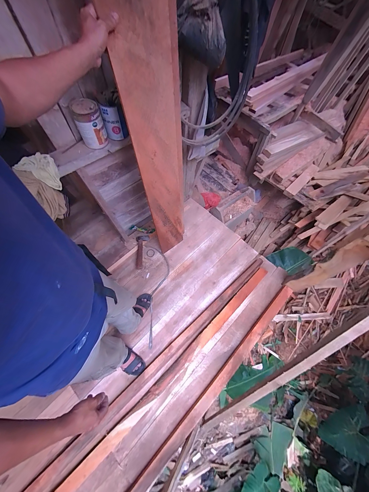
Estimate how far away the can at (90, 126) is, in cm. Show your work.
Endpoints: (80, 98), (97, 149)
Physical span: about 21.3 cm
Apparent span = sqrt((97 - 80)^2 + (149 - 98)^2) = 54 px
Focal length: about 190 px
Depth = focal length * physical span / apparent span = 190 * 21.3 / 54 = 74.9 cm
